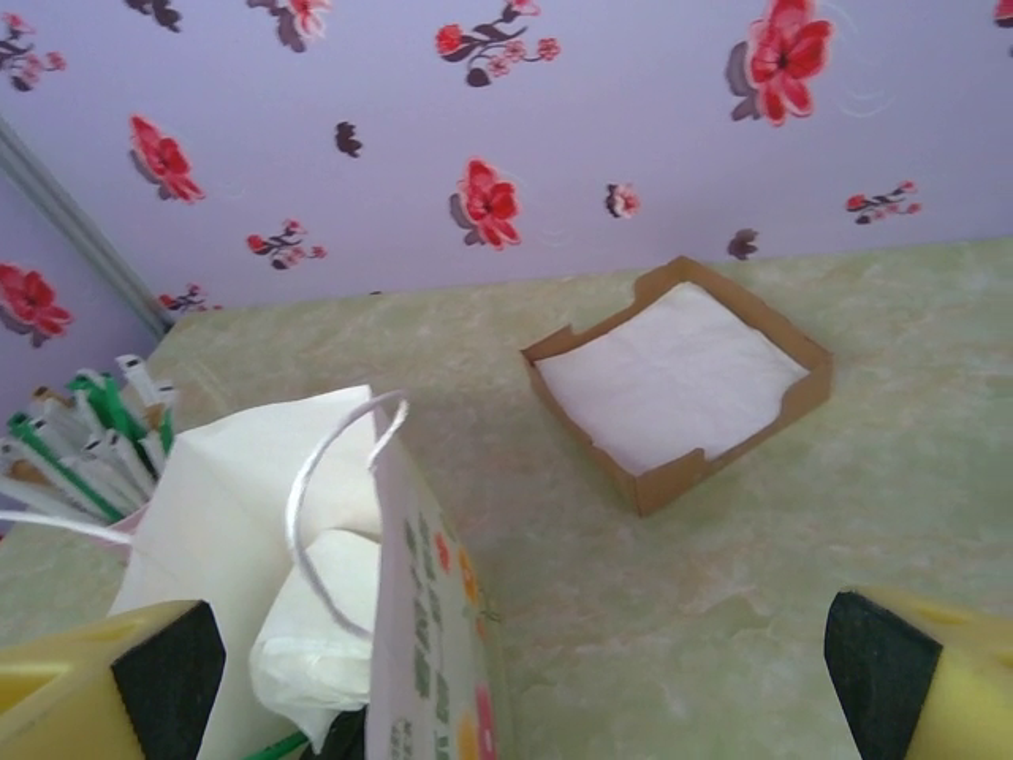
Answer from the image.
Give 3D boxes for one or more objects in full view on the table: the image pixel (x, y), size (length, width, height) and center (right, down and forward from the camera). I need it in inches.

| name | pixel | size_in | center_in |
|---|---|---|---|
| brown cardboard tray | [652, 491] | [9.2, 9.0, 2.1] | [5.9, -0.2, 23.1] |

